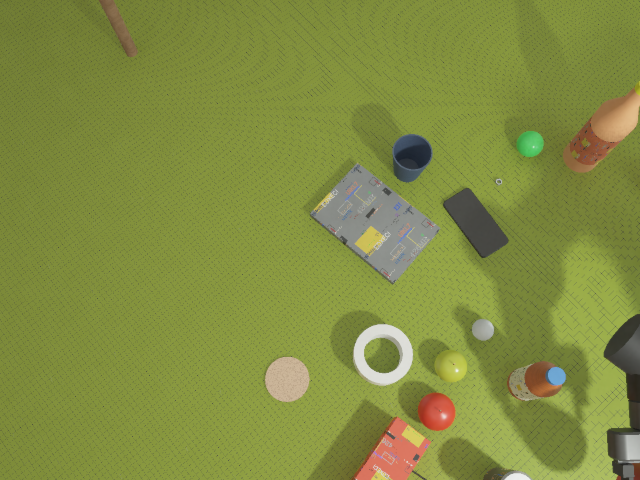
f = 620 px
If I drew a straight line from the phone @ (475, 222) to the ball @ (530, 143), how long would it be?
Around 0.7 ft.
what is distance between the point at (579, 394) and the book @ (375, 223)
Around 1.7 ft.
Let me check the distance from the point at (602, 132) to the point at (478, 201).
Around 0.9 ft.
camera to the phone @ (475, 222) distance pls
Around 4.4 ft.
